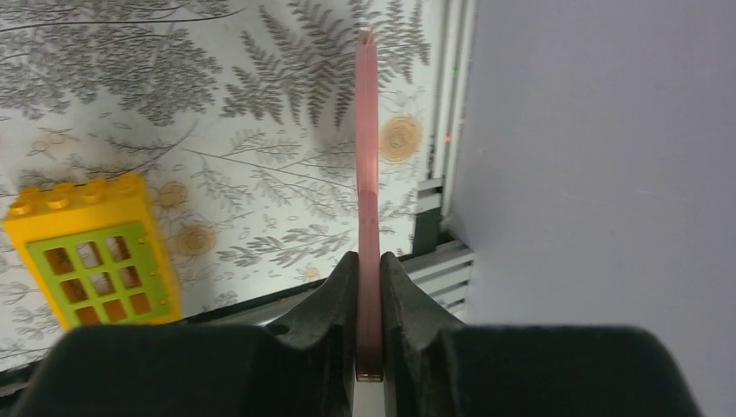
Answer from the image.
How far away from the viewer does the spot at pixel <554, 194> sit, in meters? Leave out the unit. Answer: 0.309
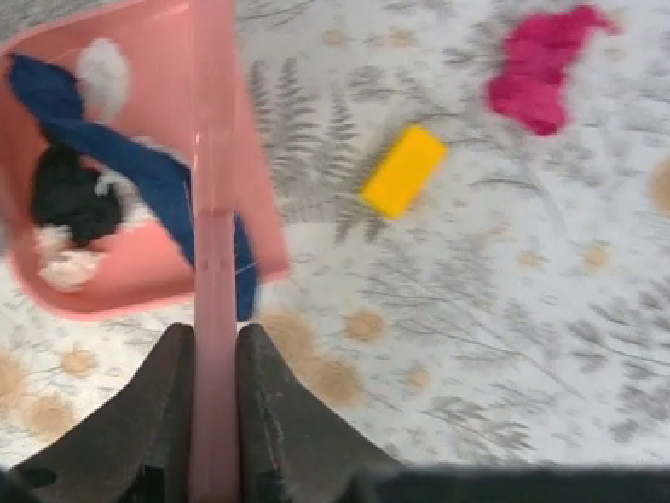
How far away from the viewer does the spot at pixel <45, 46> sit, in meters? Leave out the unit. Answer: 0.342
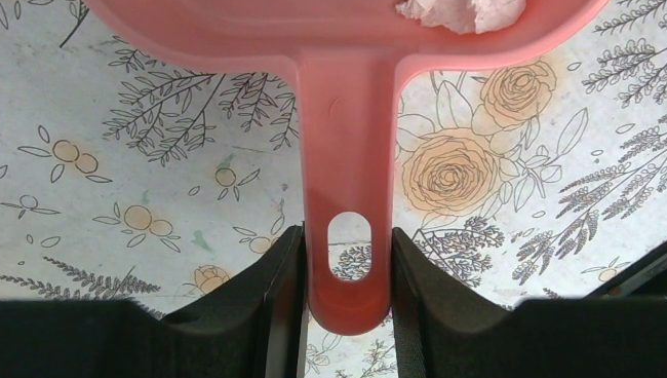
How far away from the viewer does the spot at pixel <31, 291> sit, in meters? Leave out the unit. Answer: 0.208
